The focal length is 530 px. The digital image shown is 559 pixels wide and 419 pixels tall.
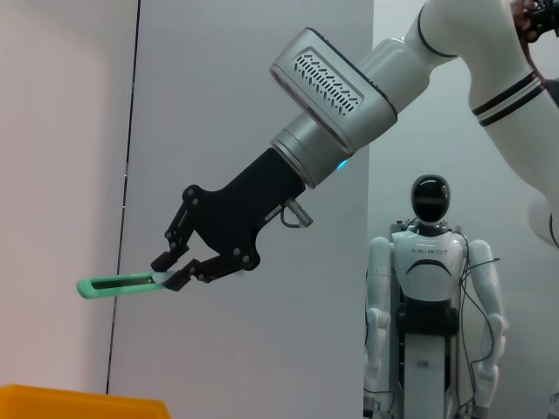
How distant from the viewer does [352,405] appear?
0.79m

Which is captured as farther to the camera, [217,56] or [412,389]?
[412,389]

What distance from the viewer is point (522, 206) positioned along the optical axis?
269.7 cm

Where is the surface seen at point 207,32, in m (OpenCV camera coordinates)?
(-0.116, -0.313, 0.933)

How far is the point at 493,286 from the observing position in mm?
2251

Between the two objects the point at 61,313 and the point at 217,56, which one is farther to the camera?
the point at 217,56

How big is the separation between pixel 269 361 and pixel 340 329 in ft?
0.40

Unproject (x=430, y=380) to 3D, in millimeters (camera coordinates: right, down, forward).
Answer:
(714, 771, 2451)

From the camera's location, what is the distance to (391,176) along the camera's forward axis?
2.81 meters

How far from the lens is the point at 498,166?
106.46 inches

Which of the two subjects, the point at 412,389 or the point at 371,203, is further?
the point at 371,203

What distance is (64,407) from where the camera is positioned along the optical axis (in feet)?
1.86

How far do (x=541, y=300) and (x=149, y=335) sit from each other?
2.39 metres

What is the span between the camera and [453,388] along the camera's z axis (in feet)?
8.05

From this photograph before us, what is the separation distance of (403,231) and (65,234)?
204.7cm

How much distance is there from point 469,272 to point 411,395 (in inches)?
24.85

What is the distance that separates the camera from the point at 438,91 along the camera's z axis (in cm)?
278.9
